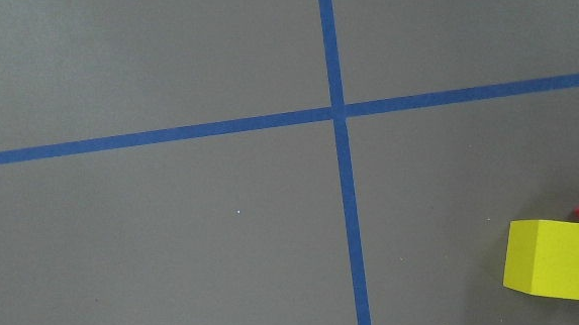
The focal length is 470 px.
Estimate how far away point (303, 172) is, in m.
0.364
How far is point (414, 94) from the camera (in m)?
0.360
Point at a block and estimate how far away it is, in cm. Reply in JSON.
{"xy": [557, 259], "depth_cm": 30.2}
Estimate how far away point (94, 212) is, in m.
0.374
